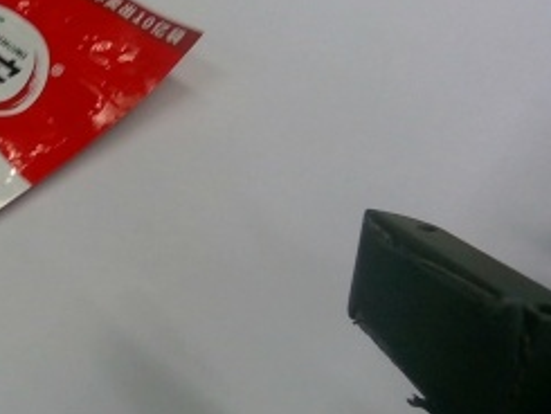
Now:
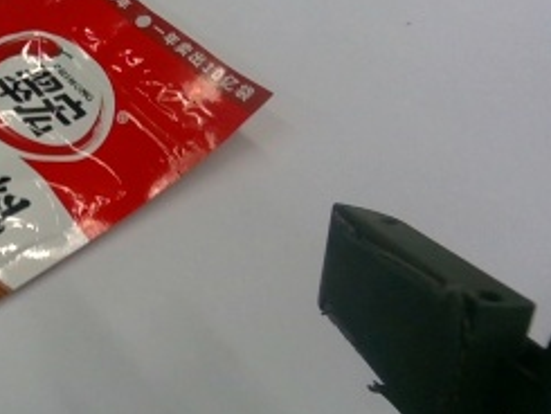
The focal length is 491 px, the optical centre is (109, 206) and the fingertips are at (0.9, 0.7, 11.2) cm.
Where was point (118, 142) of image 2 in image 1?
[53, 94]
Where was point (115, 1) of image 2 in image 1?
out of view
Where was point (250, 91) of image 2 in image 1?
[180, 34]
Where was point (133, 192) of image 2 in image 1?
[73, 138]
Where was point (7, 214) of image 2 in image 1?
out of view
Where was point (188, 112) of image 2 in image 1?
[121, 60]
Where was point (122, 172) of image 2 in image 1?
[60, 121]
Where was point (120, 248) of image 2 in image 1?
[62, 195]
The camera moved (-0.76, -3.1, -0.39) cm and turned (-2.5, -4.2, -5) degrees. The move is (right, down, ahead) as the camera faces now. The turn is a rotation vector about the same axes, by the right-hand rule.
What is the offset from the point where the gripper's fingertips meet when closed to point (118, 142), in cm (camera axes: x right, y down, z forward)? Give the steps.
In image 1: (53, 94)
Lens distortion: small
Without the rotation = (53, 94) rotated by (2.5, 4.2, 5) degrees = (100, 69)
Shift in y = 69 − 142 = -73 px
Pixels from centre = 69 − 206 = -137 px
Depth = (focal length × move down − pixels from centre × move ahead) / shift = (491 × (-3.1) − (-137) × (-0.39)) / (-73) = (-1522.1 − 53.43) / (-73) = -1575.53 / (-73) = 21.6 cm
Right of the camera = (x − centre x) × depth / focal length = (118 − 109) × 21.6 / 491 = 0.4 cm
Down from the camera = (y − centre y) × depth / focal length = (142 − 206) × 21.6 / 491 = -2.8 cm
From the fingertips = (right, down, depth) − fingertips = (0.4, -2.8, 21.6) − (0.9, 0.7, 11.2) = (-0.5, -3.5, 10.4) cm
Is that point where the fingertips would close? no
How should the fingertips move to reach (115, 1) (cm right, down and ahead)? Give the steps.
In image 1: out of view, so can't triangulate
Estimated depth ≈ 25.3 cm
Right of the camera = (x − centre x) × depth / focal length = (115 − 109) × 25.3 / 491 = 0.3 cm
Down from the camera = (y − centre y) × depth / focal length = (1 − 206) × 25.3 / 491 = -10.6 cm
From the fingertips = (right, down, depth) − fingertips = (0.3, -10.6, 25.3) − (0.9, 0.7, 11.2) = (-0.6, -11.3, 14.1) cm
Is that point where the fingertips would close? no
